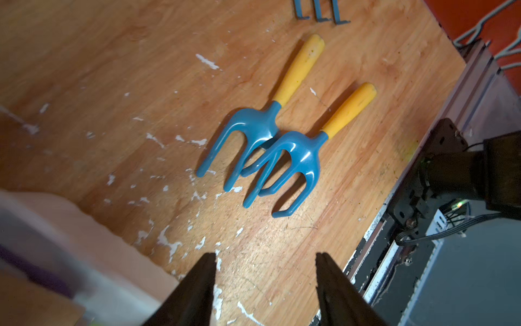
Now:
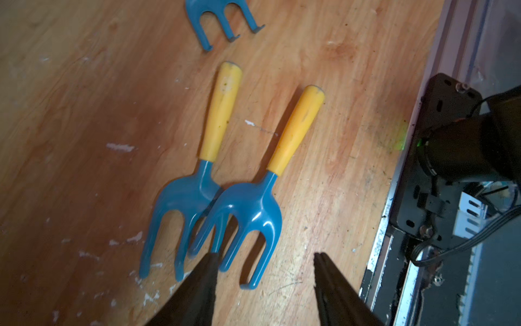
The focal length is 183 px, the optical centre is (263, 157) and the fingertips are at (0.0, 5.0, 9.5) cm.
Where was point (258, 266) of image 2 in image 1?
[295, 201]
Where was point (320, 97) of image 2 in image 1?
[374, 95]
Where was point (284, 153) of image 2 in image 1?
[338, 123]
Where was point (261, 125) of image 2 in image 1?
[321, 98]
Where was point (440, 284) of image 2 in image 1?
[408, 264]
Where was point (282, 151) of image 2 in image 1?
[337, 121]
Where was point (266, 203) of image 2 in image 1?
[314, 156]
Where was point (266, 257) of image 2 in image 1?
[302, 198]
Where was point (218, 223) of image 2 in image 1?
[272, 157]
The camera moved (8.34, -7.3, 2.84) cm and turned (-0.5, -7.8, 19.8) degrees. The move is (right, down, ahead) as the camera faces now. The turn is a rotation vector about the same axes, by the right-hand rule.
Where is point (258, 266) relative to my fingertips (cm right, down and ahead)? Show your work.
In image 1: (295, 201)
Lens distortion: small
With the camera's turn undone = (295, 201) rotated by (0.5, 7.8, -19.8) degrees = (334, 183)
Disparity in y = 183 - 266 = -83 px
Pixels from centre = 183 - 157 = 26 px
Depth = (focal length × move down - pixels from centre × move ahead) / disparity = (183 × (-7.3) - 26 × 2.84) / (-83) = (-1335.9 - 73.84) / (-83) = -1409.74 / (-83) = 17.0 cm
Right of the camera ≈ -0.5 cm
Down from the camera ≈ 9.5 cm
Offset = (right, down, depth) - fingertips = (-0.5, 9.5, 17.0) - (0.0, 5.0, 9.5) = (-0.5, 4.5, 7.5) cm
Between the fingers? no
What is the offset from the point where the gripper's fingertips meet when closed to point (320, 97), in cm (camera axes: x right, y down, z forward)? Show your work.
In image 1: (374, 95)
Lens distortion: small
With the camera's turn undone = (374, 95) rotated by (0.5, 7.8, -19.8) degrees = (380, 46)
Disparity in x = 380 - 320 = 60 px
Pixels from centre = 380 - 263 = 117 px
Depth = (focal length × move right - pixels from centre × move ahead) / disparity = (183 × 8.34 - 117 × 2.84) / 60 = (1526.22 - 332.28) / 60 = 1193.94 / 60 = 19.9 cm
Right of the camera ≈ 6.3 cm
Down from the camera ≈ -6.1 cm
Offset = (right, down, depth) - fingertips = (6.3, -6.1, 19.9) - (0.0, 5.0, 9.5) = (6.3, -11.1, 10.4) cm
Between the fingers? no
